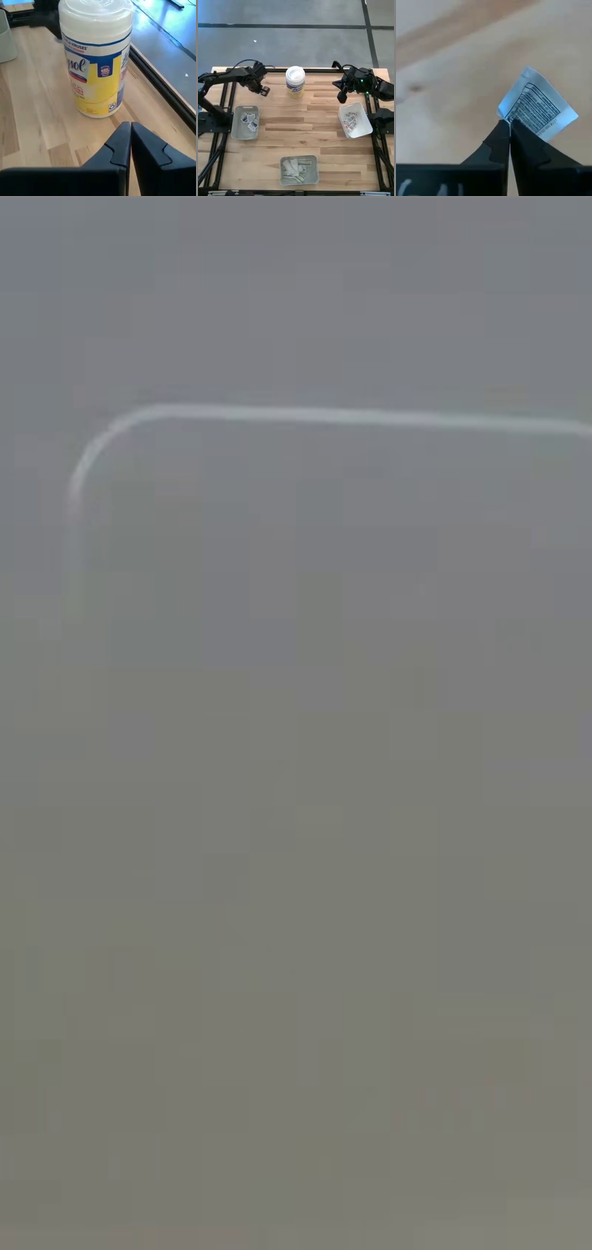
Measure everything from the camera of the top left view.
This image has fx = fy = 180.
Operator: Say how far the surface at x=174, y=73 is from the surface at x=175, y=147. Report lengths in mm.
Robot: 1638 mm
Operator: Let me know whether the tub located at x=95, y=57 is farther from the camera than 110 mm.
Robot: Yes
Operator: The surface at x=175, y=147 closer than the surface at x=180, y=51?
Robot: Yes
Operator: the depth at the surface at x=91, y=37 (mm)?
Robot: 227 mm
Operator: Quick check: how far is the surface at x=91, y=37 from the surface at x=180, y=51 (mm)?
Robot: 2116 mm
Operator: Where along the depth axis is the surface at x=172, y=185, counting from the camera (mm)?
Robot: 46 mm
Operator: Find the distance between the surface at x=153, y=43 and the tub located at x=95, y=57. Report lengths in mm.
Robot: 2099 mm
